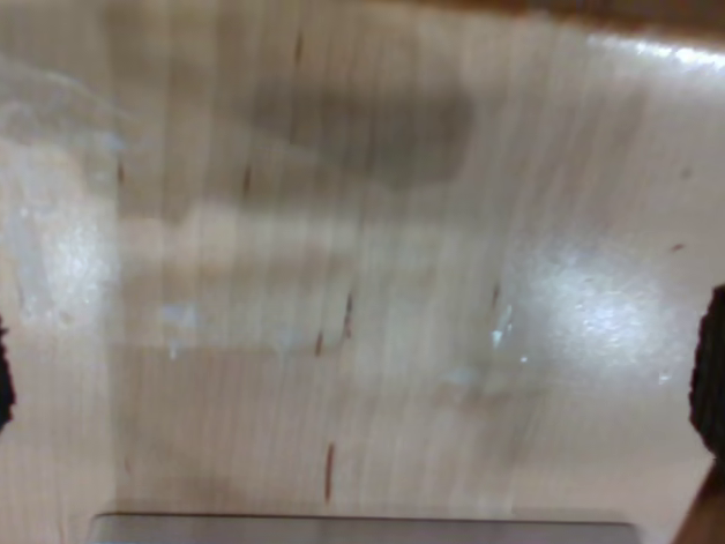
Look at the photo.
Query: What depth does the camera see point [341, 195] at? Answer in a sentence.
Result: I'd estimate 13 centimeters.
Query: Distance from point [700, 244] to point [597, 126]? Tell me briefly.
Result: 4 centimeters or so.
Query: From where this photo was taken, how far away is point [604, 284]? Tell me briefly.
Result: About 15 centimeters from the camera.
